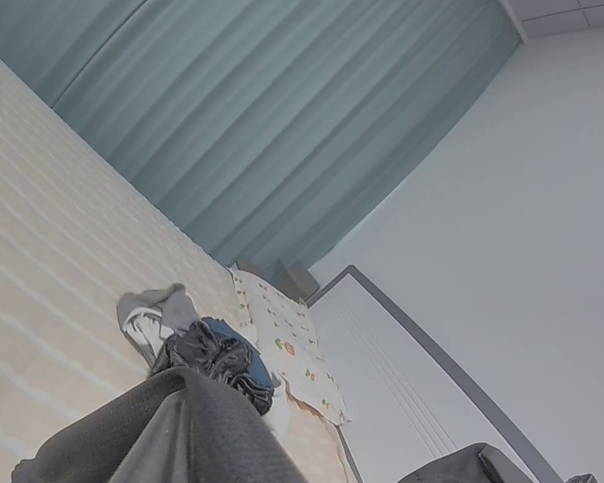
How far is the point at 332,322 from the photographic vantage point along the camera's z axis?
1.46 meters

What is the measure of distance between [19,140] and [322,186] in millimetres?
1504

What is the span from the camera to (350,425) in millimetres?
1026

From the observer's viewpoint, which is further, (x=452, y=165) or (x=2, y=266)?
(x=452, y=165)

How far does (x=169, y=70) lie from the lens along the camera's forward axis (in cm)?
138.4

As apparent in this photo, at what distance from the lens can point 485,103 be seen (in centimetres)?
187.9

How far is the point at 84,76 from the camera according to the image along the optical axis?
1246 millimetres

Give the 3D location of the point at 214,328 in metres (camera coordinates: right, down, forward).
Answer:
(-0.198, 0.207, 0.723)

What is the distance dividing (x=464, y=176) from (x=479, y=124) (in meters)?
0.45

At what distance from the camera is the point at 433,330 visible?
1.14 m

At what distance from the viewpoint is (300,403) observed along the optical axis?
1.00 meters

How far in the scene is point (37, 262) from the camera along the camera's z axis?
421mm

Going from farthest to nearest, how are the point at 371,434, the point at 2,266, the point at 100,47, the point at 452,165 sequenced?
the point at 452,165 > the point at 100,47 > the point at 371,434 > the point at 2,266

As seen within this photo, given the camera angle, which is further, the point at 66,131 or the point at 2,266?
the point at 66,131

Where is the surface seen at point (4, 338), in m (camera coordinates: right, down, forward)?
(-0.360, 0.131, 0.276)

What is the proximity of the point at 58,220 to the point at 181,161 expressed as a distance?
1.06 m

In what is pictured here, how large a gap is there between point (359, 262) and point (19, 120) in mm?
1613

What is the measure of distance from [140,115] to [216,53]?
0.50 m

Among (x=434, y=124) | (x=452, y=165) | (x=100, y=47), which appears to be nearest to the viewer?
(x=100, y=47)

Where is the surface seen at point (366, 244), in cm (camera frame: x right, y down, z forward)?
(35.1, 1.7, 180.0)

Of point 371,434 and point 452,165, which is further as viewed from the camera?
point 452,165

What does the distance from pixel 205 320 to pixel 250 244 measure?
1090 millimetres

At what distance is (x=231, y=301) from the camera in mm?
1148
